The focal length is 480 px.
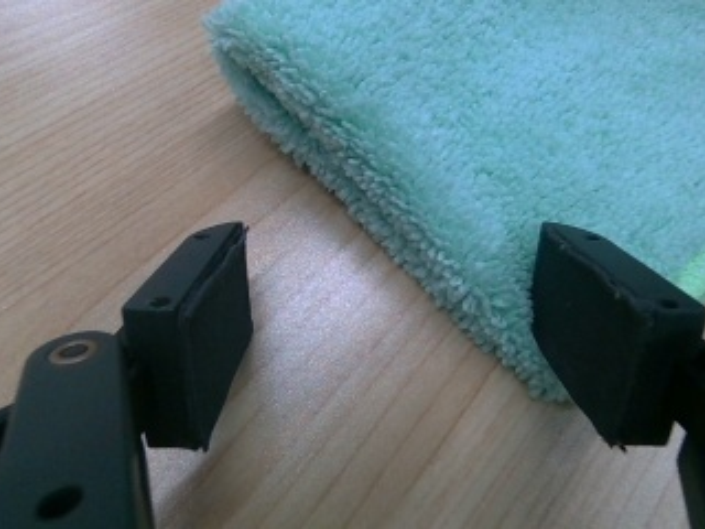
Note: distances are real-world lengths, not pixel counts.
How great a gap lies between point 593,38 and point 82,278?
5.36 inches

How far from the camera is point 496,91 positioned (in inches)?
4.20

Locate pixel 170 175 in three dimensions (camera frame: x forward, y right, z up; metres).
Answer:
(0.123, -0.047, 0.023)

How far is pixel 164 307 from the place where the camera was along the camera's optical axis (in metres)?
0.068

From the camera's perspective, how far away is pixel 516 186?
101 millimetres

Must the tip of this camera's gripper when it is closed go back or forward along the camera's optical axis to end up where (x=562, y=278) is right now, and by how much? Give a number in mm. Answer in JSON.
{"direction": "back", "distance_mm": 28}

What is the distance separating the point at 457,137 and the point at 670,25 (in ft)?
0.248

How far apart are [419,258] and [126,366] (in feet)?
0.210

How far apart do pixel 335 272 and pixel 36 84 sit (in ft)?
0.328

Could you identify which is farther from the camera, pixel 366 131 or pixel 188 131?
pixel 188 131

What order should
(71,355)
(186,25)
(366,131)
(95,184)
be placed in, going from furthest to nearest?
1. (186,25)
2. (95,184)
3. (366,131)
4. (71,355)

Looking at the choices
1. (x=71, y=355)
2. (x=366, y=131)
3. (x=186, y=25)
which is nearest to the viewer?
(x=71, y=355)

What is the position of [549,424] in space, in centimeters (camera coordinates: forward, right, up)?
(10.2, 4.3, -3.5)

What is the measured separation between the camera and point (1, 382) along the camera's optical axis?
0.100m

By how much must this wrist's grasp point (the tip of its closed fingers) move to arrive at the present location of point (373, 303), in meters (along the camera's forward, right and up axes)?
(0.000, -0.007, -0.007)

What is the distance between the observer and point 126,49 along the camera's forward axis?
0.140 metres

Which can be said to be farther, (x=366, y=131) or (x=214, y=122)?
(x=214, y=122)

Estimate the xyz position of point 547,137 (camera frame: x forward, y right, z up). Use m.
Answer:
(0.106, 0.044, 0.028)

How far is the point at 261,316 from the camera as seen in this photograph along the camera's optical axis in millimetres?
109

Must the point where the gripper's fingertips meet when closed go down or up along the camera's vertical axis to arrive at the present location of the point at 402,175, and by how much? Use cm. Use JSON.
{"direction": "up", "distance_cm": 2.0}

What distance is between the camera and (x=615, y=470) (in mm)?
99

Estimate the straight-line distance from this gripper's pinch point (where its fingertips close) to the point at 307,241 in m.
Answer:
0.025

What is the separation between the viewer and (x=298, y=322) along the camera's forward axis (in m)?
0.109

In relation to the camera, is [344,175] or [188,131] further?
[188,131]

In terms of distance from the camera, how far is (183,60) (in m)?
0.140

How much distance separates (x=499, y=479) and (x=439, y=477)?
12mm
